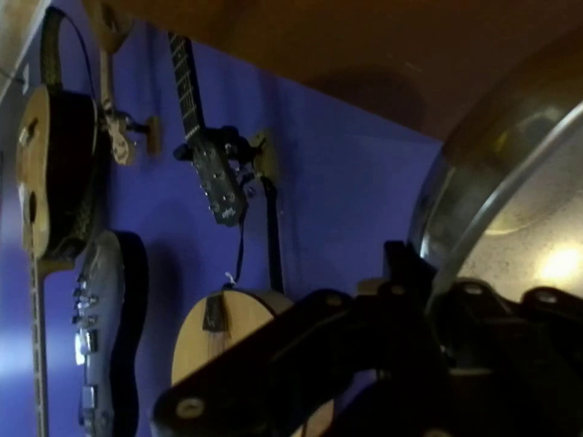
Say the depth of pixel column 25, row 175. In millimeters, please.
1392 millimeters.
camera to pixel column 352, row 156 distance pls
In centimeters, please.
64.4 centimeters.
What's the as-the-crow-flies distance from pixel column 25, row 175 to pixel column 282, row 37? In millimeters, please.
1350 millimeters.
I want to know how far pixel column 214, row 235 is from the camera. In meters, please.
0.878 meters.
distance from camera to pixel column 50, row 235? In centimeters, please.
119.1 centimeters.
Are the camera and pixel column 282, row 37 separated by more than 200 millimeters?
Yes.
